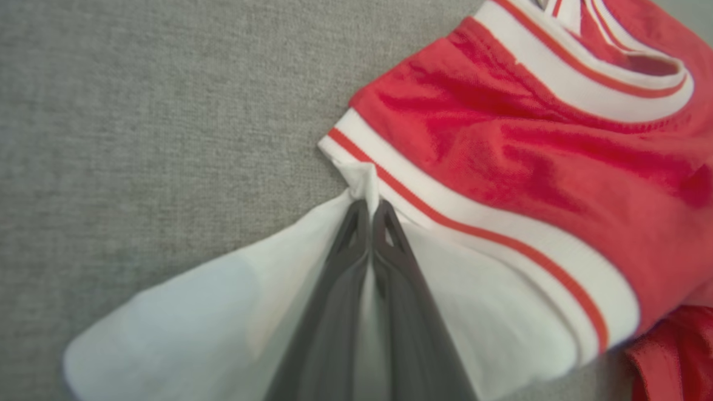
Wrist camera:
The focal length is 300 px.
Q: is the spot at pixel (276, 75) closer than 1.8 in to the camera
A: no
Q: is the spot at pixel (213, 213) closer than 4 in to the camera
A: yes
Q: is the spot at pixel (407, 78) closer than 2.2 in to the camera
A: no
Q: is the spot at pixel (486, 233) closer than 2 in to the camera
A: no
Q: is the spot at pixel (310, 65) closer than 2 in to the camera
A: no
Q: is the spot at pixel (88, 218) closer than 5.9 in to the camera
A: yes
